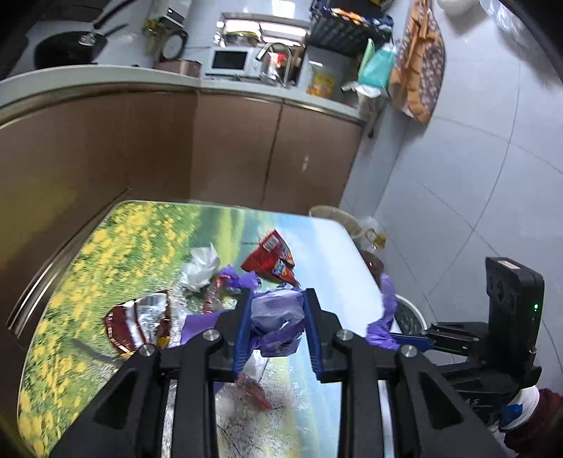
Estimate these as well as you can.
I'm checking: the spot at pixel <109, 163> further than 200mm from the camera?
Yes
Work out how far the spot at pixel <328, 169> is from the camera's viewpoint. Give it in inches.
45.4
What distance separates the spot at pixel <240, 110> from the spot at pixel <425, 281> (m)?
1.140
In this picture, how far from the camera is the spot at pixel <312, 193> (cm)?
124.4
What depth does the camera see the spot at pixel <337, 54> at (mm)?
1153
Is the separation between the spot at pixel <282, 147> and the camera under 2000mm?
Yes
